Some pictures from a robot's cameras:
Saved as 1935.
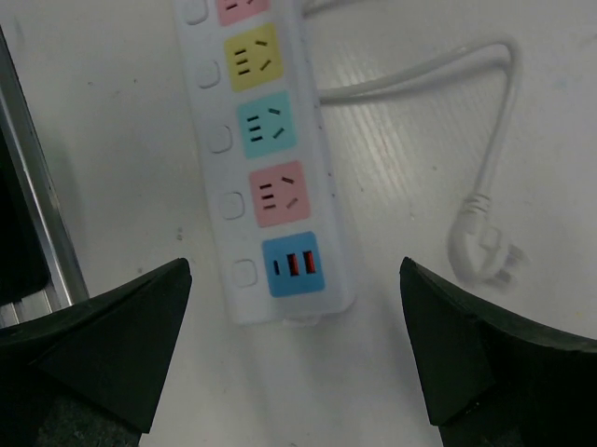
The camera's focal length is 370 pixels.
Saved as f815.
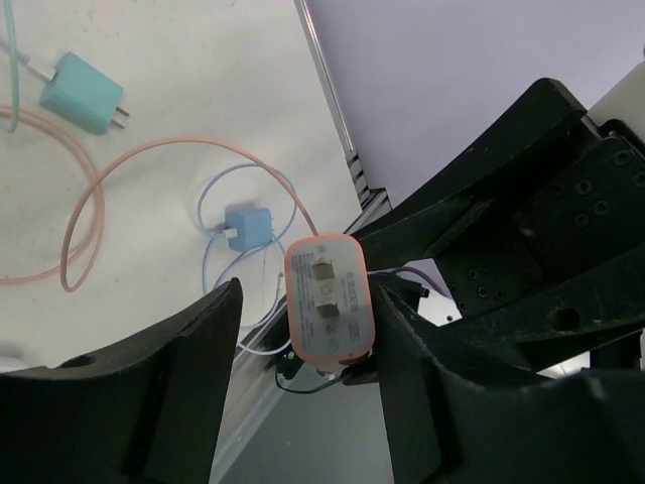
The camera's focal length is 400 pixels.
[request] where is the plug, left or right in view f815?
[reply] left
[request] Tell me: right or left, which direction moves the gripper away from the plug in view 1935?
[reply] left
